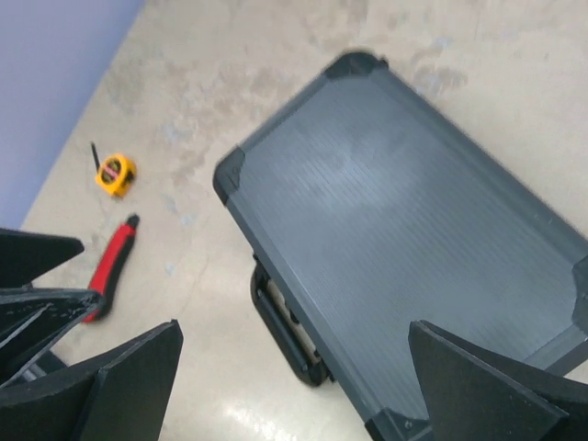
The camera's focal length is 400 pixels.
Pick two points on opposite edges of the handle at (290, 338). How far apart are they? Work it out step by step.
True size ≈ 13.4 cm
Opposite edges: (251, 277), (320, 384)
Size in the image = sqrt((320 - 251)^2 + (384 - 277)^2) = 127 px
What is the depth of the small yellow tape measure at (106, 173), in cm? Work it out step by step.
True size ≈ 5.5 cm
Opposite edges: (100, 186), (116, 153)
Size in the image = sqrt((116 - 100)^2 + (186 - 153)^2) = 37 px
Distance from the camera = focal length * true size / size in the image = 400 * 5.5 / 37 = 59.5 cm
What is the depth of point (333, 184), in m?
0.358
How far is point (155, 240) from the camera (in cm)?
54.8
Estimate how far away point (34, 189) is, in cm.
68.7
